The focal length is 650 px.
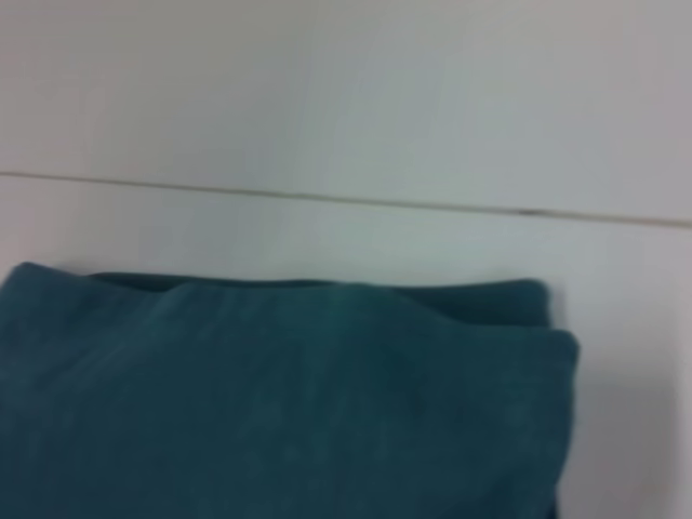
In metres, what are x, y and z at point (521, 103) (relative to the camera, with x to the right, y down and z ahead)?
(0.091, -0.086, 0.355)

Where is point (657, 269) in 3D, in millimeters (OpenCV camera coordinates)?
(132, 3, 286)

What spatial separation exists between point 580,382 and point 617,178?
0.358ft

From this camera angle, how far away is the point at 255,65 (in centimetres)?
40.7

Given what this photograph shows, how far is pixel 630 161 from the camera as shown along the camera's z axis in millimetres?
321

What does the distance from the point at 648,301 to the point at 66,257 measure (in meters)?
0.281

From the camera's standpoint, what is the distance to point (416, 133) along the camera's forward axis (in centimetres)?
35.5

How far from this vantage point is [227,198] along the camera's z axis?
349 millimetres

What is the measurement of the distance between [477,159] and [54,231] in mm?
227

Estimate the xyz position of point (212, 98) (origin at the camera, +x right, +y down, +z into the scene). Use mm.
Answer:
(-84, -99, 396)

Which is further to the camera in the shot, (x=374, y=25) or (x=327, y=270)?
(x=374, y=25)

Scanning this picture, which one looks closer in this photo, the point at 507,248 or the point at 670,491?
the point at 670,491

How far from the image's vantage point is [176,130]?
0.385 metres

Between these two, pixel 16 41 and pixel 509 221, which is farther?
pixel 16 41

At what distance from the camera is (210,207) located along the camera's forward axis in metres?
0.347

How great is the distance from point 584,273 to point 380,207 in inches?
4.02

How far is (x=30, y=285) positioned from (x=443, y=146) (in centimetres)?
21.2

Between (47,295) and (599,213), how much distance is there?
0.255m

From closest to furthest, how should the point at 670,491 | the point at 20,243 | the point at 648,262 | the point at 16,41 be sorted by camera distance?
the point at 670,491, the point at 648,262, the point at 20,243, the point at 16,41

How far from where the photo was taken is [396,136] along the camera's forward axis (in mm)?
355

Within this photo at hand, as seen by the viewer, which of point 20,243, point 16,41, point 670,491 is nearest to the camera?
point 670,491

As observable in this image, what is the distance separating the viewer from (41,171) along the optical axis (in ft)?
1.255

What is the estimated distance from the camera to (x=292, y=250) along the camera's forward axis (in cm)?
32.3
